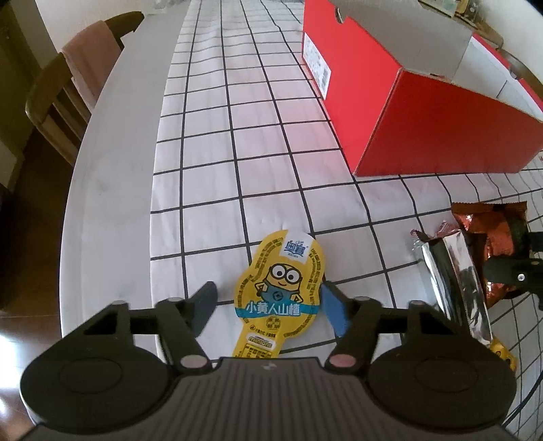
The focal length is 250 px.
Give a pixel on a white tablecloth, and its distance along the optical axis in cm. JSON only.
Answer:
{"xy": [210, 142], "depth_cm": 21.8}

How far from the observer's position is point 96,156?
219mm

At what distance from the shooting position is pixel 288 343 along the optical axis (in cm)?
15.1

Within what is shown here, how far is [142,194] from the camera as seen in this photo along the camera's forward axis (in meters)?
0.197

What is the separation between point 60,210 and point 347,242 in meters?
1.553

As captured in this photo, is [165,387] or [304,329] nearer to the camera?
[165,387]

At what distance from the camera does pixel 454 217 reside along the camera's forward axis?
0.187 metres

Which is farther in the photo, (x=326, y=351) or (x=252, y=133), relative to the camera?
(x=252, y=133)

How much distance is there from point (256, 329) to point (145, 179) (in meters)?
0.156

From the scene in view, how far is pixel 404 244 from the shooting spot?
178 mm

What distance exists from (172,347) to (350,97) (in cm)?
19.9

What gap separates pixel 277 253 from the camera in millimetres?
164

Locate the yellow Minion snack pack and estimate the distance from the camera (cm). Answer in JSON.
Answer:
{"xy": [279, 291], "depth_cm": 15.4}

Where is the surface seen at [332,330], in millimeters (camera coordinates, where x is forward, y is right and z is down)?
(154, 42, 69)

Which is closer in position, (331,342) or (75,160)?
(331,342)

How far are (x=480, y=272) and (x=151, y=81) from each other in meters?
0.413

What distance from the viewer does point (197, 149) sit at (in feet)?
0.706

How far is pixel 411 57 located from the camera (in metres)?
0.273

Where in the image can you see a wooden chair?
[61, 95]

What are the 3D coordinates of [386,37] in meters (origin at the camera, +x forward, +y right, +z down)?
(0.248, 0.160, -0.257)
